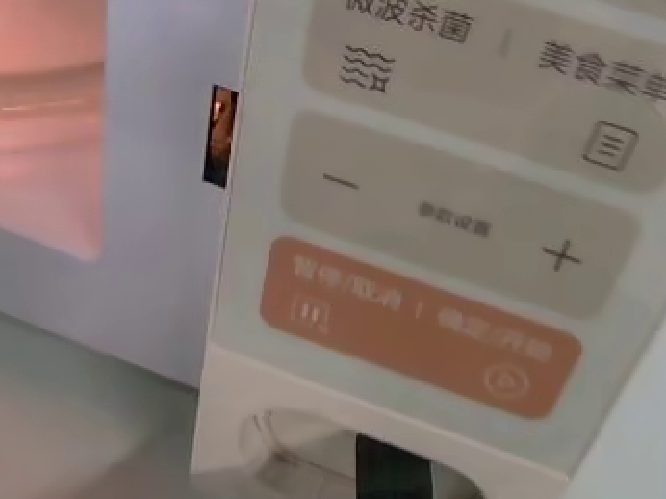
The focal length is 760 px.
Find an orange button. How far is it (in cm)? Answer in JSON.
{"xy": [374, 315], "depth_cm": 14.1}
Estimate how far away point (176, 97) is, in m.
0.13
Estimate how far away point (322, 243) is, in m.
0.14
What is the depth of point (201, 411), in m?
0.17
